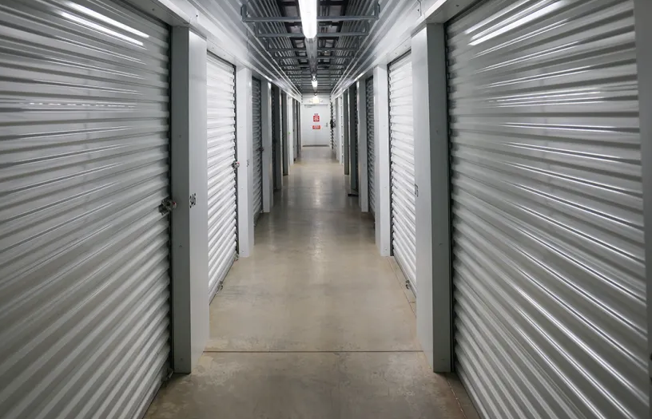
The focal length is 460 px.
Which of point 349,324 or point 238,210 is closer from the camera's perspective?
point 349,324

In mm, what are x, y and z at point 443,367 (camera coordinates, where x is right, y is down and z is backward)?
(791, 1067, -3162)

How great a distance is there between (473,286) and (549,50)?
1.46 m

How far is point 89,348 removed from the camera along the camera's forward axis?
6.51ft

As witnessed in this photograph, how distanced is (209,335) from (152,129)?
5.88ft

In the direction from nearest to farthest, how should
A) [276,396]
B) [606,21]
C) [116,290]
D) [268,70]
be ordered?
[606,21], [116,290], [276,396], [268,70]

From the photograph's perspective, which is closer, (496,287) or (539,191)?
(539,191)

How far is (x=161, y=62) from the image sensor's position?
2.78m

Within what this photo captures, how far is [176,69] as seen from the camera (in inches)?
114

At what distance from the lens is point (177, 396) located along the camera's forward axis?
2816 mm

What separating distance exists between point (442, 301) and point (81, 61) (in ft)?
8.33

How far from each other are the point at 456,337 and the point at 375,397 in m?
0.70

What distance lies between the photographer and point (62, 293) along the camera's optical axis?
1757 millimetres

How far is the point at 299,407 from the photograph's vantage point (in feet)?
8.99

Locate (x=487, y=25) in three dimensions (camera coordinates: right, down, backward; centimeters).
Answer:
(82, -94, -235)

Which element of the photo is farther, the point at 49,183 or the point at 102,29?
the point at 102,29

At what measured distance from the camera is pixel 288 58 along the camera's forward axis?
909 centimetres

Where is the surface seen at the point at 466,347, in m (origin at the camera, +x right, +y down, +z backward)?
(0.88, 0.87, -2.95)

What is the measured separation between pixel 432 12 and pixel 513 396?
2.13m

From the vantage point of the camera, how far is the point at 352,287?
15.7ft

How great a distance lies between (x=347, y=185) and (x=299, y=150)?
34.4 ft

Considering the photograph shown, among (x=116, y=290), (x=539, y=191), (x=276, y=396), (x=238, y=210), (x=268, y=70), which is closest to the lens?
(x=539, y=191)

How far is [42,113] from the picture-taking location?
1.59 metres
